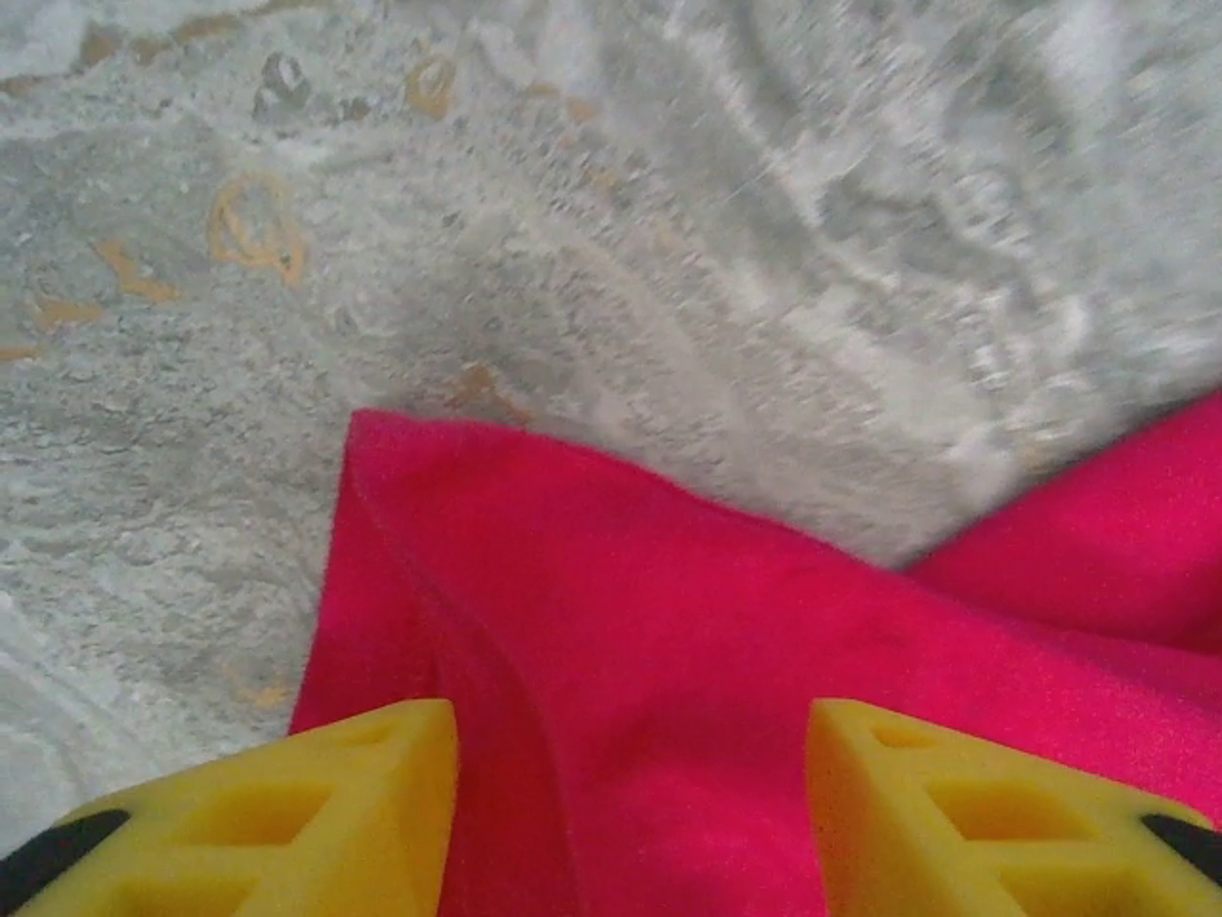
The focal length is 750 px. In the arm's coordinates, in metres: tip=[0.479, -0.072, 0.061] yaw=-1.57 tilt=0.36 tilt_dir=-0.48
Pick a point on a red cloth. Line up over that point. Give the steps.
Red cloth: pixel (631, 639)
Going straight down, the gripper lands at: (597, 647)
Error right in the picture: about 0.006 m
Error up in the picture: about 0.001 m
Picture right, in the arm's axes = (cos(yaw), sin(yaw)) = (cos(-1.57), sin(-1.57)) = (0.001, -1.000)
Picture up, in the arm's axes = (-sin(yaw), cos(yaw)) = (1.000, 0.001)
Move = error right * picture right + error up * picture up = 0.006 * (0.001, -1.000) + 0.001 * (1.000, 0.001) = (0.001, -0.006) m
Target = tip + move = (0.479, -0.072) + (0.001, -0.006) = (0.480, -0.078) m
Length of the move = sqrt(0.001^2 + (-0.006)^2) = 0.006 m
Lined up before moving (within 0.02 m)? 0.006 < 0.02, so yes
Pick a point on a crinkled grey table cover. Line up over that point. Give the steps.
Crinkled grey table cover: pixel (850, 262)
Going straight down, the gripper lands at: (597, 647)
Error right in the picture: about 0.045 m
Error up in the picture: about 0.063 m
Picture right, in the arm's axes = (cos(yaw), sin(yaw)) = (cos(-1.57), sin(-1.57)) = (0.001, -1.000)
Picture up, in the arm's axes = (-sin(yaw), cos(yaw)) = (1.000, 0.001)
Move = error right * picture right + error up * picture up = 0.045 * (0.001, -1.000) + 0.063 * (1.000, 0.001) = (0.063, -0.045) m
Target = tip + move = (0.479, -0.072) + (0.063, -0.045) = (0.542, -0.117) m
Length of the move = sqrt(0.063^2 + (-0.045)^2) = 0.077 m
Lined up before moving (within 0.02 m)? 0.077 >= 0.02, so no
